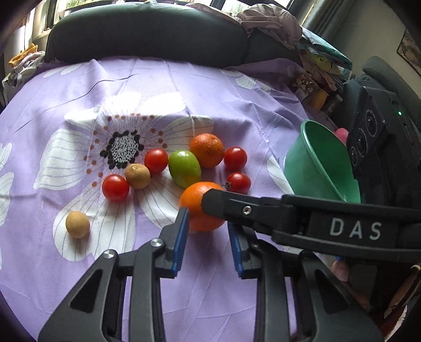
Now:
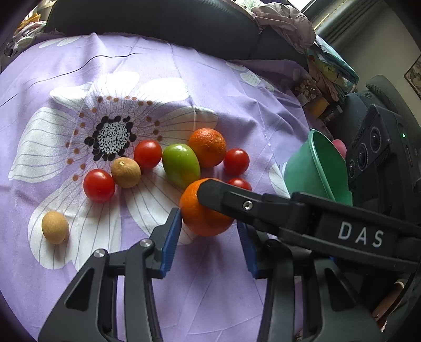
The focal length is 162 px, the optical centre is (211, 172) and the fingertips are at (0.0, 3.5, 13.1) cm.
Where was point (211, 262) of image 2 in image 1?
[215, 252]
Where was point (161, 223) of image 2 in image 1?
[170, 218]
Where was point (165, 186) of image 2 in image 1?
[172, 186]
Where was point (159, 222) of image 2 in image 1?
[168, 215]
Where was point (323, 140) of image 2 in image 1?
[319, 129]
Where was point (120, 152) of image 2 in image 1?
[131, 160]
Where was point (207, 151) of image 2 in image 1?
[208, 155]
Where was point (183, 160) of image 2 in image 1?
[184, 164]
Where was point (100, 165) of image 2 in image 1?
[115, 172]
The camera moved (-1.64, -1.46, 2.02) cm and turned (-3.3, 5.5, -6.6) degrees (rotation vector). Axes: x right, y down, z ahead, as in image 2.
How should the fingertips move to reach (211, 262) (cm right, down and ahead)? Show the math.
Match in image 1: (215, 252)
Lens distortion: too large to triangulate
Depth ≈ 13.0 cm
Right of the camera ≈ 0.0 cm
Down from the camera ≈ 8.1 cm
Offset = (right, down, depth) − fingertips = (0.0, 8.1, 13.0) − (0.0, 3.5, 13.1) = (0.0, 4.6, -0.1) cm
Is that point where the fingertips would close? no
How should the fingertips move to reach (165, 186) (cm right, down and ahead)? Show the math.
Match in image 1: (172, 186)
Lens distortion: small
Without the rotation = (172, 186) rotated by (3.3, -5.5, 6.6) degrees = (154, 171)
Shift in y = 171 − 186 = -15 px
Pixels from centre = 171 − 172 = -1 px
Depth = (focal length × move down − pixels from centre × move ahead) / shift = (162 × (-1.46) − (-1) × 2.02) / (-15) = (-236.52 − (-2.02)) / (-15) = -234.5 / (-15) = 15.6 cm
Right of the camera ≈ -4.6 cm
Down from the camera ≈ 1.5 cm
Offset = (right, down, depth) − fingertips = (-4.6, 1.5, 15.6) − (0.0, 3.5, 13.1) = (-4.6, -2.0, 2.5) cm
Is that point where the fingertips would close? no
